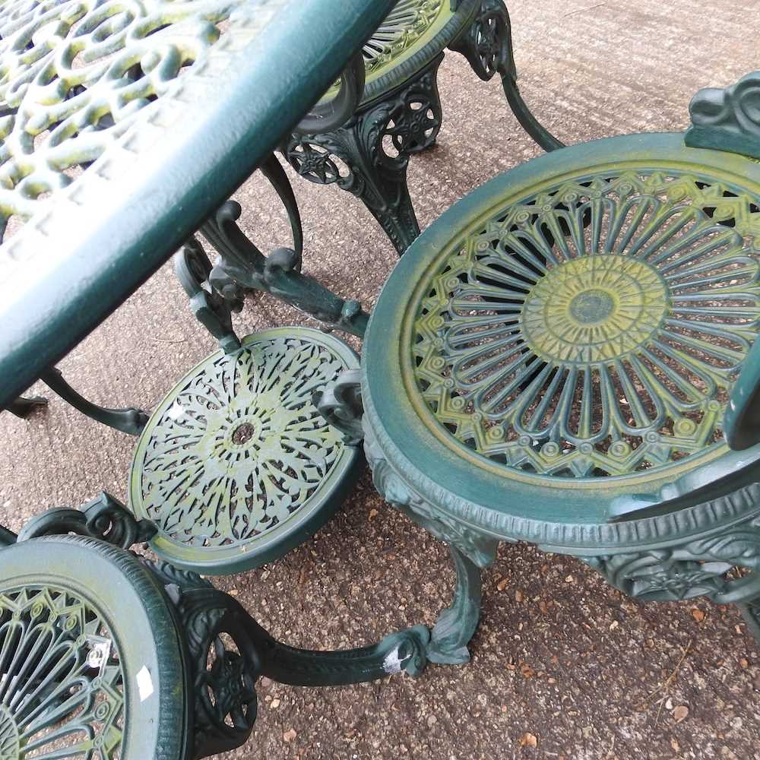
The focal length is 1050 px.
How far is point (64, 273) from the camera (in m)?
0.698
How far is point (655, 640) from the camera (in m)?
1.141
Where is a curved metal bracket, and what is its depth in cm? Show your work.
Location: (92, 523)
Edges: (26, 523), (154, 524)
Size in pixels = √((154 - 26)² + (524 - 523)²) = 128 px
True size ≈ 14.0 cm
Depth = focal length × true size / size in pixels = 1050 × 14.0 / 128 = 114.8 cm
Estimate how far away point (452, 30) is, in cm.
130.4
